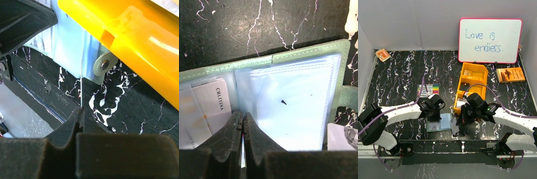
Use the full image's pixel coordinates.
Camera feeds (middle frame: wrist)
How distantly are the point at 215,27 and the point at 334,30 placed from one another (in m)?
0.081

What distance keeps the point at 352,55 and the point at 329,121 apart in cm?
5.9

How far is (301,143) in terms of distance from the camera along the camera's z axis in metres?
0.179

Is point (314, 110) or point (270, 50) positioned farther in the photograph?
point (314, 110)

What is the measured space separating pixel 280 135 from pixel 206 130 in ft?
0.199

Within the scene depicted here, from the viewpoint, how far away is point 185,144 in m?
0.135

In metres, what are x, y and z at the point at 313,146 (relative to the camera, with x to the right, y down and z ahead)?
(0.040, 0.052, 0.187)

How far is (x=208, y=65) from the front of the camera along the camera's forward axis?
0.121 m

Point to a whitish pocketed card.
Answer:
[187, 112]

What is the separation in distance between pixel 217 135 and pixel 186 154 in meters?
0.065

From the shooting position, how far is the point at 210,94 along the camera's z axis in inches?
5.01

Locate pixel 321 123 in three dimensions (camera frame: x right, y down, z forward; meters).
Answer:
(0.045, 0.029, 0.177)

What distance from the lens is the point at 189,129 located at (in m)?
0.131

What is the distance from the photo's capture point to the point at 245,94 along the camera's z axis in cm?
13.4

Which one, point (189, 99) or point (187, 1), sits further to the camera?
point (189, 99)

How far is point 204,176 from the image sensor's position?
0.101ft

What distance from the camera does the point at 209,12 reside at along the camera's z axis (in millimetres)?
105

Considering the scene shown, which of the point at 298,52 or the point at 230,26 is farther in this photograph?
the point at 298,52
